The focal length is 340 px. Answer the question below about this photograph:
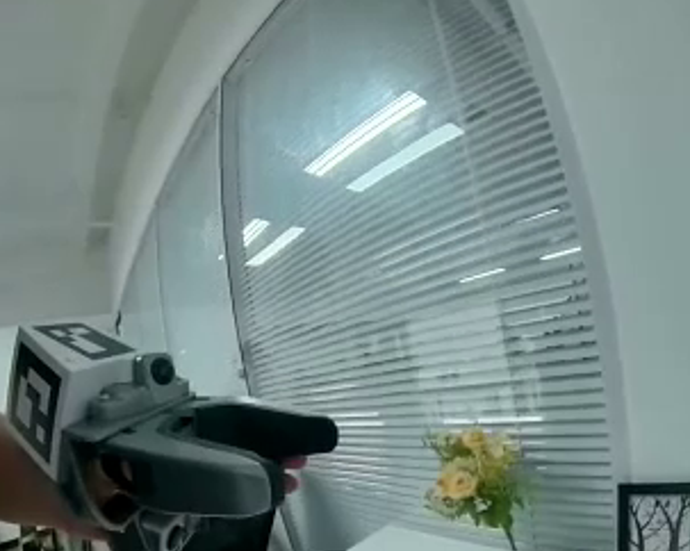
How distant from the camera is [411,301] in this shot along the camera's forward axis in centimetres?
65.1

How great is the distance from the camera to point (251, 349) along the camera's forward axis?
1.155 m

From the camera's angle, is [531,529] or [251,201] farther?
[251,201]

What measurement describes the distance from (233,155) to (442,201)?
3.168 ft

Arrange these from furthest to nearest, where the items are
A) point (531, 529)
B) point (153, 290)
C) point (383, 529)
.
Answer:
point (153, 290) > point (383, 529) > point (531, 529)

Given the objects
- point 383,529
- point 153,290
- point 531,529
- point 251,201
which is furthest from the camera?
point 153,290

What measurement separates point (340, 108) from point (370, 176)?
23.1 centimetres

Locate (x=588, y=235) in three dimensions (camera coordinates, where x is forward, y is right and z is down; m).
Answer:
(0.401, 0.319, -0.073)

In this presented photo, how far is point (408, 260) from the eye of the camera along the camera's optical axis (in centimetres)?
66.1

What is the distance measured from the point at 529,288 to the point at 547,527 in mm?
402

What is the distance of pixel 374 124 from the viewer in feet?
2.509

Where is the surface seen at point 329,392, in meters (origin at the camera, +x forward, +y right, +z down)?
(0.837, -0.048, 0.284)

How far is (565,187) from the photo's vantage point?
0.436 meters

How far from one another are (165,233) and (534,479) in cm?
213.9

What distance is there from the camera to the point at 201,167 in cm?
158.0

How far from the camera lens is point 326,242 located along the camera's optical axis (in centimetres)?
85.8

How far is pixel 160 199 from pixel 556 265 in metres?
2.262

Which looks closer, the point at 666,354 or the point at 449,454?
the point at 666,354

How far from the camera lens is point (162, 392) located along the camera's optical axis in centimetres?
21.3

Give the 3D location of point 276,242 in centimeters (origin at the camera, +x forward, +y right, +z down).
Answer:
(103.8, -19.2, -9.4)

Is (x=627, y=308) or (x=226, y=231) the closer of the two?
(x=627, y=308)

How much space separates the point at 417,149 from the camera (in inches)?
26.20

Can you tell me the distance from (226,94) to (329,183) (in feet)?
2.973
